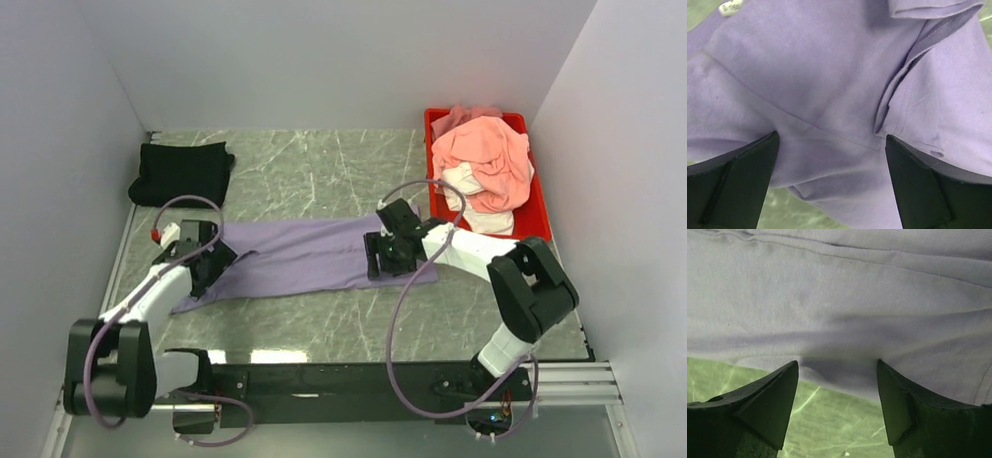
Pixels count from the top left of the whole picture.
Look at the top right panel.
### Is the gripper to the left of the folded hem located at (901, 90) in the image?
yes

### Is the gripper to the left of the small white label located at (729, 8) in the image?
no

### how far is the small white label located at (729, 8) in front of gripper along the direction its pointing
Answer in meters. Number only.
0.043

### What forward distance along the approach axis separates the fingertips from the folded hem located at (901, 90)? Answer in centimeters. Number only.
3.5

